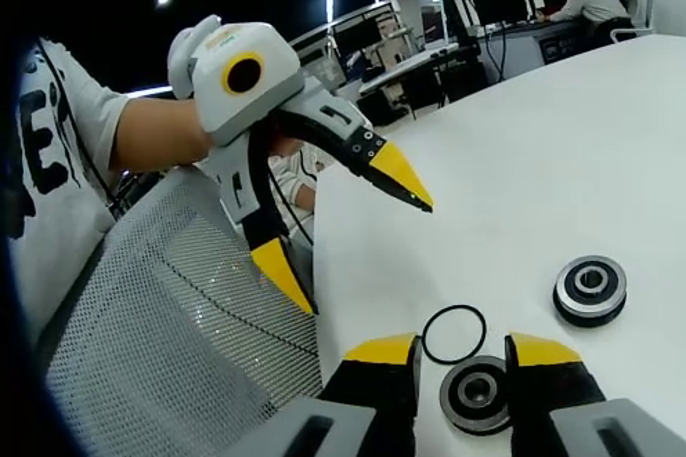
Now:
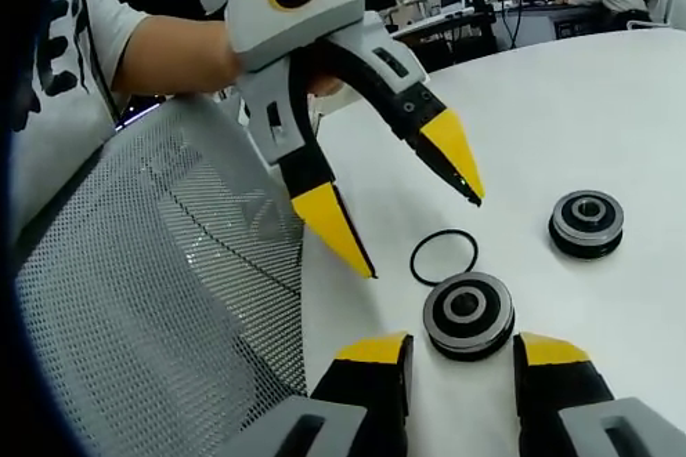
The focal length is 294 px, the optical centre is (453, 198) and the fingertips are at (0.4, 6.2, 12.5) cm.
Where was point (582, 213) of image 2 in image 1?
[585, 284]
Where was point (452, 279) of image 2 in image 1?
[465, 362]
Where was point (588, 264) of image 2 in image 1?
[593, 330]
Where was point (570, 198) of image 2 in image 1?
[573, 266]
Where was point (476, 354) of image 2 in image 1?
[488, 431]
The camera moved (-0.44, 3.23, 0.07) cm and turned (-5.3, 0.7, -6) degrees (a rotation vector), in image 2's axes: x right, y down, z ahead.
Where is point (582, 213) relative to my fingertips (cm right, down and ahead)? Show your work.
Same point in image 1: (585, 284)
Lens distortion: too large to triangulate
Depth by eye ≈ 15.4 cm
Right of the camera ≈ 7.3 cm
Down from the camera ≈ 0.8 cm
Offset = (right, down, depth) − fingertips = (7.3, 0.8, 15.4) − (0.4, 6.2, 12.5) = (6.9, -5.4, 2.9) cm
Between the fingers? no
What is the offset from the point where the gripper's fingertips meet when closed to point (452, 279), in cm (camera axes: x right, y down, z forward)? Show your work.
Same point in image 1: (465, 362)
Lens distortion: too large to triangulate
Depth by eye ≈ 13.8 cm
Right of the camera = (x − centre x) × depth ÷ focal length = (452 − 453) × 13.8 ÷ 294 = 0.0 cm
Down from the camera = (y − centre y) × depth ÷ focal length = (279 − 198) × 13.8 ÷ 294 = 3.8 cm
Offset = (right, down, depth) − fingertips = (0.0, 3.8, 13.8) − (0.4, 6.2, 12.5) = (-0.4, -2.4, 1.3) cm
Between the fingers? no
